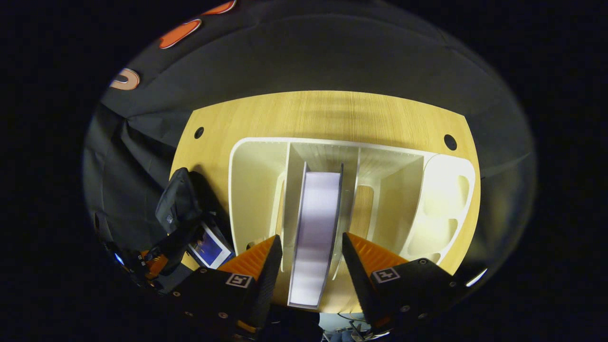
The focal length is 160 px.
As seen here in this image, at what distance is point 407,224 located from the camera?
0.510ft

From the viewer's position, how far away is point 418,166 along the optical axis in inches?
5.86

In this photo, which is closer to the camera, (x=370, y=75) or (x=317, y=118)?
(x=370, y=75)

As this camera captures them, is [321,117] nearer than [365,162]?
No

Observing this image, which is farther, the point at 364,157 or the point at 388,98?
the point at 388,98

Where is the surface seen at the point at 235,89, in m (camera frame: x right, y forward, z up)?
(-0.211, 0.361, 0.295)

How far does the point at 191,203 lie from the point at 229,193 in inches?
9.03

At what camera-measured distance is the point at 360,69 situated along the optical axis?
0.238 metres

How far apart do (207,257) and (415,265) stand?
0.499m

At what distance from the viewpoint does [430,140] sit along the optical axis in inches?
11.67

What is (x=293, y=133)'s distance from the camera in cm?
37.7

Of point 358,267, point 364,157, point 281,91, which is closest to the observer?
point 358,267

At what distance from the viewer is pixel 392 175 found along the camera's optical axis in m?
0.234

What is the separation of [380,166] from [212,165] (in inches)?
17.98

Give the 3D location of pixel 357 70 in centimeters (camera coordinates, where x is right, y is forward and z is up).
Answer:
(11.4, 24.6, 26.0)

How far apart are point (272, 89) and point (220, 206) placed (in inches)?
16.32

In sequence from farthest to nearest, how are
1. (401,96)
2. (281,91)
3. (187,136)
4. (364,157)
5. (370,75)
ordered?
(187,136) > (281,91) > (401,96) > (370,75) > (364,157)

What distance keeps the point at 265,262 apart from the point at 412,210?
0.567ft

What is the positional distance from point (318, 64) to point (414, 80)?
0.224 m

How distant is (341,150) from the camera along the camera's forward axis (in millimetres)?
168

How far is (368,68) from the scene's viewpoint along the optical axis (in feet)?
0.750

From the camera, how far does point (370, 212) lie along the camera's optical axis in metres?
0.295

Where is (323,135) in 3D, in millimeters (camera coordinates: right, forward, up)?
(45, 359, 111)
